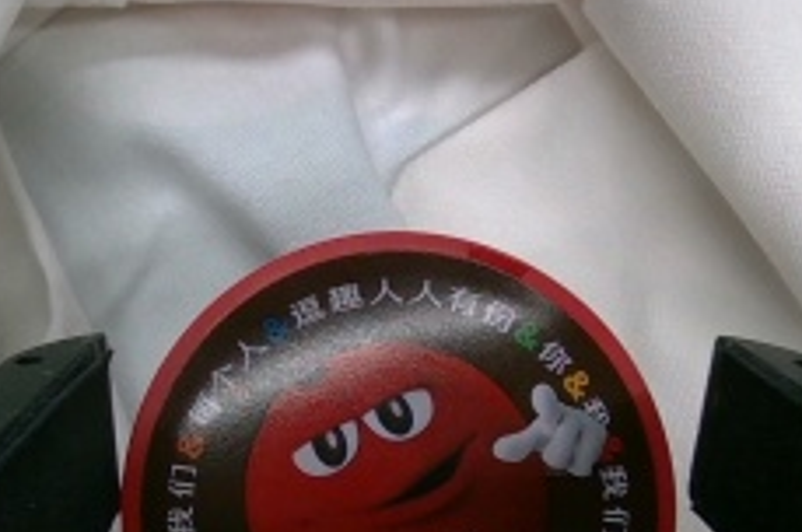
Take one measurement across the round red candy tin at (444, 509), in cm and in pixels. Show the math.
True size ≈ 6.1 cm
Opposite edges: (127, 509), (674, 509)
Size in the image = 674 - 127 = 547 px
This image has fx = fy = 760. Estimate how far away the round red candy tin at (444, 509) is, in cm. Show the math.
Depth = focal length × true size / size in the image = 760 × 6.1 / 547 = 8.5 cm
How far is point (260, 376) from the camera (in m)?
0.085
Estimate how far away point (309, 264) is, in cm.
8.5
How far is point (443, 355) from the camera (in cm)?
8.5
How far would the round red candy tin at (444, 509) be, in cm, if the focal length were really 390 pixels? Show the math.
Depth = focal length × true size / size in the image = 390 × 6.1 / 547 = 4.3 cm
